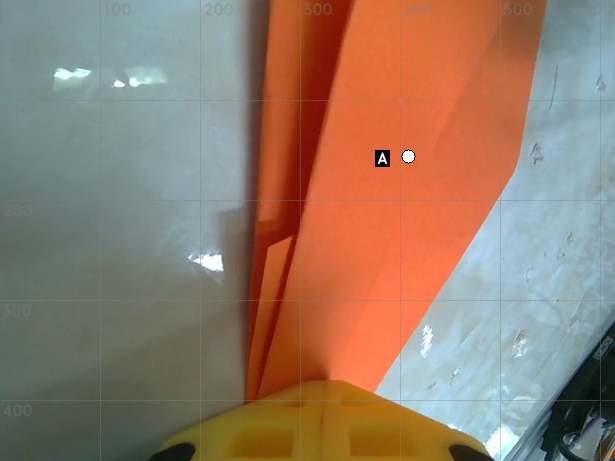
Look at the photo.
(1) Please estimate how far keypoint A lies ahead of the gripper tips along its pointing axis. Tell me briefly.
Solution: Estimated 0.5 inches.
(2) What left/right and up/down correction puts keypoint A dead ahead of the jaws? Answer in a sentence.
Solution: Jog 0.7 inches right and 2.1 inches up.
